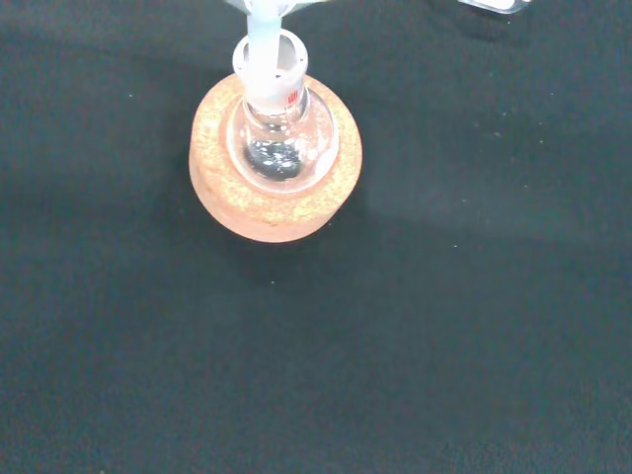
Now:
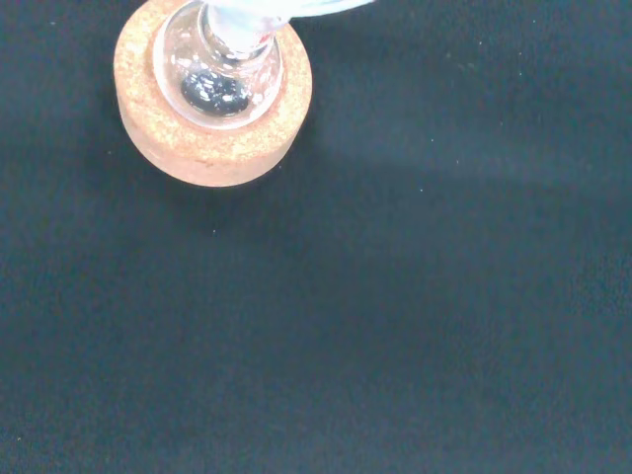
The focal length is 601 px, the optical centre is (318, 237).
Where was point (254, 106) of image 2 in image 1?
[310, 171]
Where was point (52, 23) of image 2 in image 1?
[130, 96]
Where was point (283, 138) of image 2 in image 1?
[338, 202]
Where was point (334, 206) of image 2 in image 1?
[378, 261]
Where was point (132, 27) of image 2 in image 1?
[207, 104]
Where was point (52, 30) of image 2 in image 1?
[131, 102]
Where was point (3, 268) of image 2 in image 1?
[87, 316]
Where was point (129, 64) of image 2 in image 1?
[206, 137]
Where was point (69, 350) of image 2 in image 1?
[145, 392]
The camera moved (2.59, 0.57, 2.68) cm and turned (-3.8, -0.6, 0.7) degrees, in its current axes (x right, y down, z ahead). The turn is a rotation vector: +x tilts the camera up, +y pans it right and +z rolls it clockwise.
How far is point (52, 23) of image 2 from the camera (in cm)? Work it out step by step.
Same point in image 1: (130, 96)
Lens distortion: small
Corrected for the turn = (130, 96) rotated by (3.8, 0.6, -0.7) degrees = (132, 56)
Disparity in x = 132 − 52 = 80 px
Pixels from centre = 132 − 318 = -186 px
Depth = (focal length × move right − pixels from centre × move ahead) ÷ disparity = (601 × 2.59 − (-186) × 2.68) ÷ 80 = (1556.59 − (-498.48)) ÷ 80 = 2055.07 ÷ 80 = 25.7 cm
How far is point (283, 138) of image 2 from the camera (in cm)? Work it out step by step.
Same point in image 1: (338, 202)
Lens distortion: small
Corrected for the turn = (338, 202) rotated by (3.8, 0.6, -0.7) degrees = (344, 161)
Disparity in x = 344 − 283 = 61 px
Pixels from centre = 344 − 318 = 26 px
Depth = (focal length × move right − pixels from centre × move ahead) ÷ disparity = (601 × 2.59 − 26 × 2.68) ÷ 61 = (1556.59 − 69.68) ÷ 61 = 1486.91 ÷ 61 = 24.4 cm
